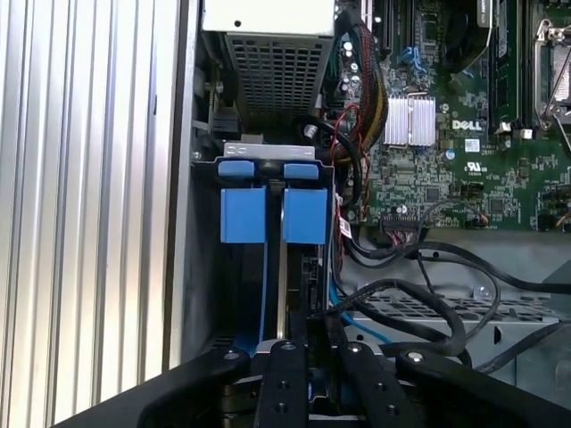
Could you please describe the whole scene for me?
The view looks down into an open computer case, with a green circuit board at the upper right and a metal box with a perforated face at the top. Two blue pieces sit side by side near the middle, and black cables loop across the lower right. A ridged, silvery surface fills the left side, and a black gripper reaches in from the bottom.
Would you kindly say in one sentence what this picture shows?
It shows a black gripper over the inside of an open computer, with a circuit board, cables and two blue parts in view.
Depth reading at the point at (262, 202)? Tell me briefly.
Close to 168 mm.
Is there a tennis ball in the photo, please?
No, there isn't.
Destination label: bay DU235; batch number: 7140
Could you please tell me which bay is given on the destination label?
DU235
